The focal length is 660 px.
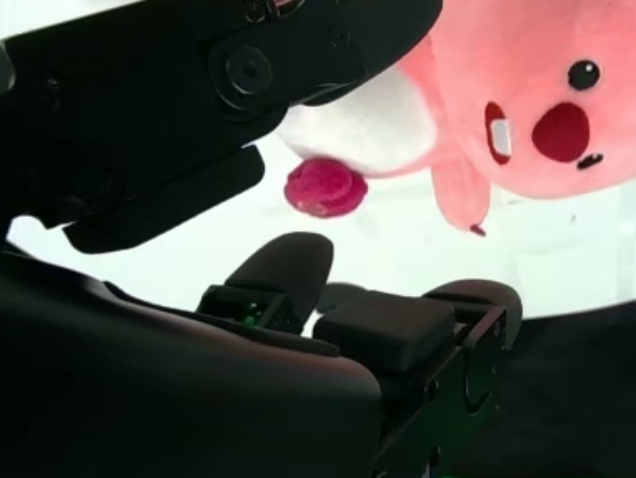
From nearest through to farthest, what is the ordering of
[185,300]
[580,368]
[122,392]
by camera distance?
[122,392], [185,300], [580,368]

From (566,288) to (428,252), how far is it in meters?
0.125

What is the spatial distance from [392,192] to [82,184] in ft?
1.118

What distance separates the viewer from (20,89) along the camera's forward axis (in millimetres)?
74

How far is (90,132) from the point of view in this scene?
0.079 meters

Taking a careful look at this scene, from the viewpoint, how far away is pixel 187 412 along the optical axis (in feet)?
0.212

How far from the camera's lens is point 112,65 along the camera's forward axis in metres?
0.079

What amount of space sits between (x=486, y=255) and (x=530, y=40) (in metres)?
0.275

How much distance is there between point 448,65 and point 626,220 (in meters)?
0.254

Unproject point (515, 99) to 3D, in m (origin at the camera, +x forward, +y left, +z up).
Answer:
(0.215, -0.067, 0.047)

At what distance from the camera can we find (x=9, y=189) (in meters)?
0.074

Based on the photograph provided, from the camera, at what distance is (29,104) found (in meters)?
0.074

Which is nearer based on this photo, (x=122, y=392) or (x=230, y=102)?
(x=122, y=392)

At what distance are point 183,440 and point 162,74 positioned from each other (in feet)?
0.144

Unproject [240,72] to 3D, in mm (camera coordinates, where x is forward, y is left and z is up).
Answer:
(90, 10, 22)

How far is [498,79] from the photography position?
0.217m

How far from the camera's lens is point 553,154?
21.8cm

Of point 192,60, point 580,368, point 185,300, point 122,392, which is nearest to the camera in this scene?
point 122,392

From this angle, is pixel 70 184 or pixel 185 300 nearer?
pixel 70 184

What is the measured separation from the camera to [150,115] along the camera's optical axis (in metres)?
0.083

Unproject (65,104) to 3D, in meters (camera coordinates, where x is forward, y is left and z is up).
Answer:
(0.077, 0.028, 0.015)

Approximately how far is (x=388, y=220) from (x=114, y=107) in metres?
0.367

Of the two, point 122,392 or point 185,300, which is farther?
point 185,300
